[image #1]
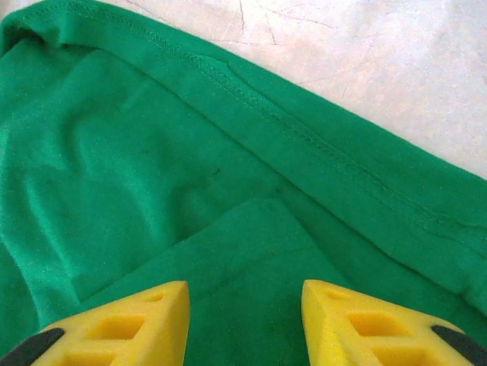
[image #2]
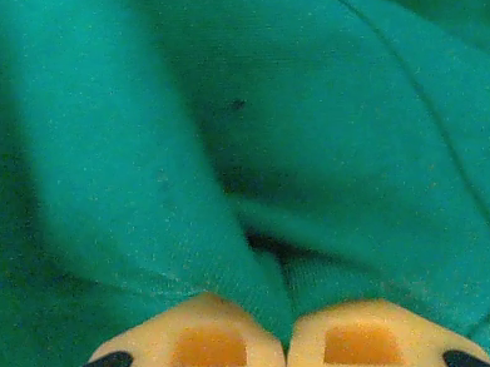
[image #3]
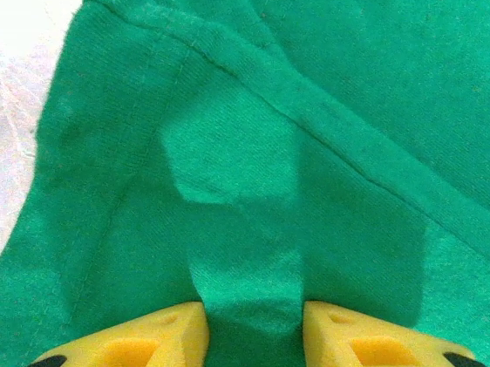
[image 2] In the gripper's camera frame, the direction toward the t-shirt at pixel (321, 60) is up.
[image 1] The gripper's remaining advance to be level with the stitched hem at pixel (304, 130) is 5.1 cm.
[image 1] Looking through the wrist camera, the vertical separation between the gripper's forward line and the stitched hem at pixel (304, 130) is 3.8 cm up.
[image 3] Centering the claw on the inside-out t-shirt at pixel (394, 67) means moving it 3.6 cm to the right and 6.3 cm up.
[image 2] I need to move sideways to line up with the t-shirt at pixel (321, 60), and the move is 0.8 cm to the right.
